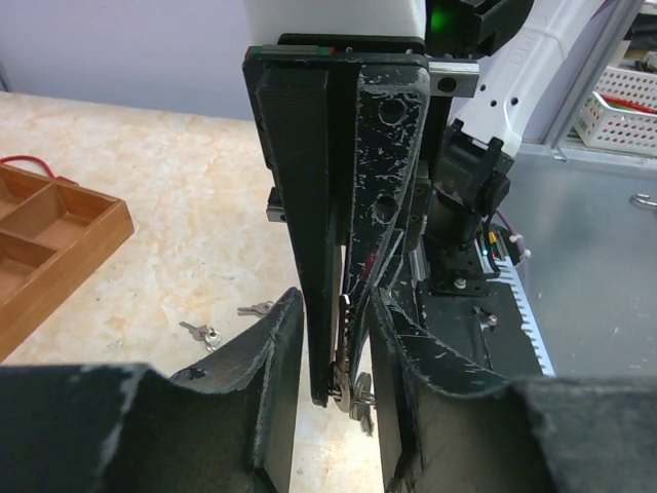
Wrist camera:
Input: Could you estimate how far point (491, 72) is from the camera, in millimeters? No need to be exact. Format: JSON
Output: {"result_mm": 396}
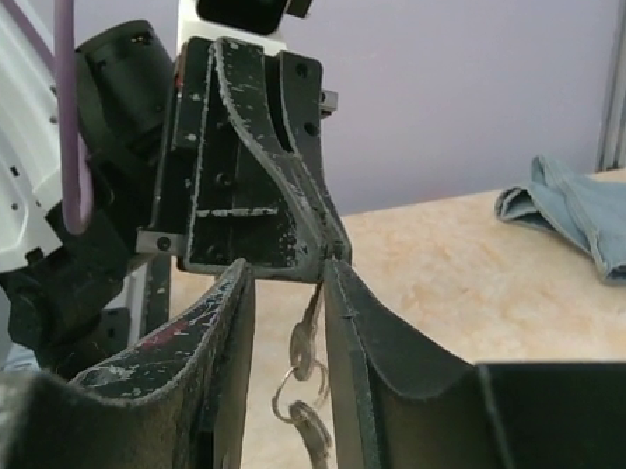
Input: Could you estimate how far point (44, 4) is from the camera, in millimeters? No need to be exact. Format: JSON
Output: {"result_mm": 624}
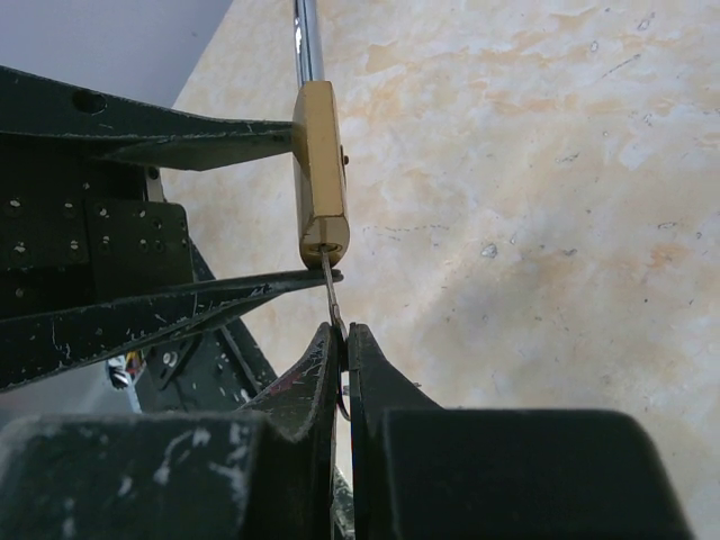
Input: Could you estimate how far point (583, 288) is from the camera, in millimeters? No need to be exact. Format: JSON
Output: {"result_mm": 216}
